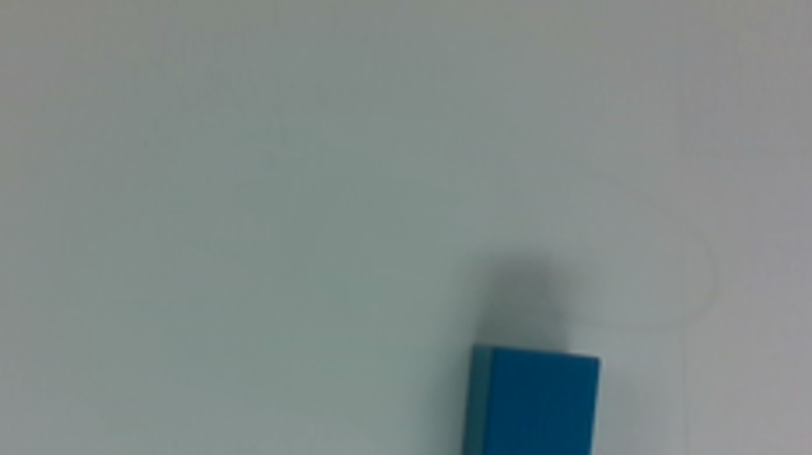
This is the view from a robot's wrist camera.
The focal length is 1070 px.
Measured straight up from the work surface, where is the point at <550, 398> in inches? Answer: 1.0
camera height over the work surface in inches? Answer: 12.5
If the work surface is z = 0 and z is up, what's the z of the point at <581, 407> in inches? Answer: 1.0
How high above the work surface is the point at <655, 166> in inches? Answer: 0.0
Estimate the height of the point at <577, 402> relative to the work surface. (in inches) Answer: 1.0
